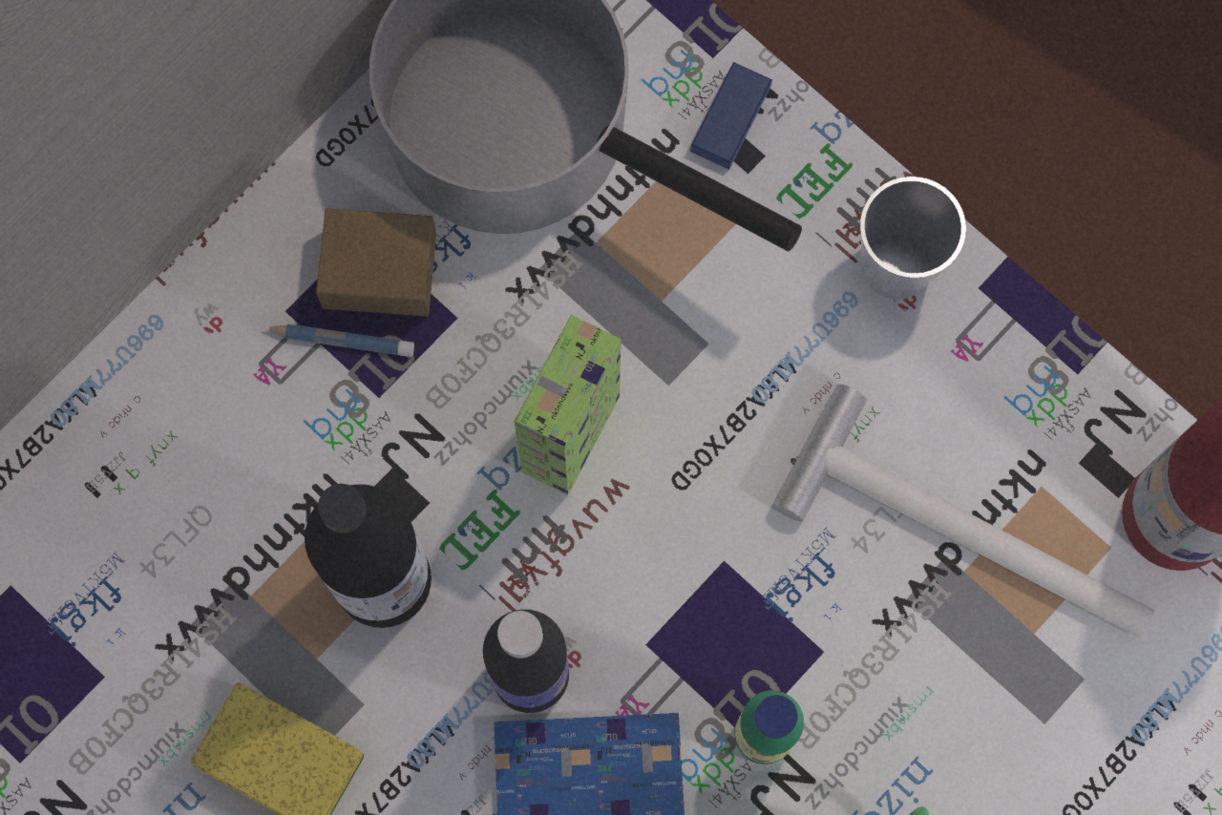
Operator: Looking at this photo, what's the depth of the bottle at pixel x=769, y=727 in centimeters?
Robot: The camera is 168 cm from the bottle at pixel x=769, y=727.
Operator: Point x=576, y=794 — depth in centimeters?
Robot: That's 180 cm.
Operator: What's the depth to the box at pixel x=569, y=405 in centimeters?
Robot: Estimated at 169 cm.
Operator: how far is it the bottle at pixel x=769, y=727 to the hammer at pixel x=938, y=514
Use centimeters.
Robot: Around 25 cm, point to point.
Operator: Looking at this photo, what's the depth of the hammer at pixel x=938, y=514 in centimeters?
Robot: Roughly 183 cm.
Operator: What's the depth of point x=532, y=812 in this frame in centimeters?
Robot: Close to 179 cm.
